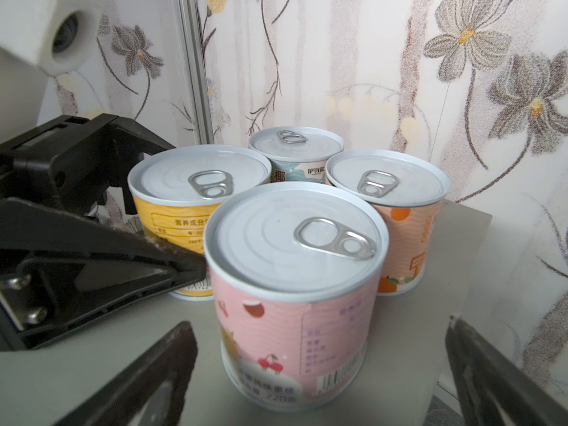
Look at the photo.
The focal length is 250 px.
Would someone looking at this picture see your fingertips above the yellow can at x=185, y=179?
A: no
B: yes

A

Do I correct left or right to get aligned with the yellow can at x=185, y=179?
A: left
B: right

A

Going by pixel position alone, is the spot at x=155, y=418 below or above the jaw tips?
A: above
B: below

B

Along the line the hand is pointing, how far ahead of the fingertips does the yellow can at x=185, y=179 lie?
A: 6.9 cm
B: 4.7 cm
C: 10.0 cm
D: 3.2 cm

A

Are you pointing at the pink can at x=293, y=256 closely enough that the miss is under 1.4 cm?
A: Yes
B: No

B

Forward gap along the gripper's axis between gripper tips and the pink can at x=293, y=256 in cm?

1.2 cm.

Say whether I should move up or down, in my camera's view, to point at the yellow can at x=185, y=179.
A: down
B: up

B

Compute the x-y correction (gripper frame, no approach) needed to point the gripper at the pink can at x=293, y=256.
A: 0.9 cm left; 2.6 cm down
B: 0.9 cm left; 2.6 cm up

B

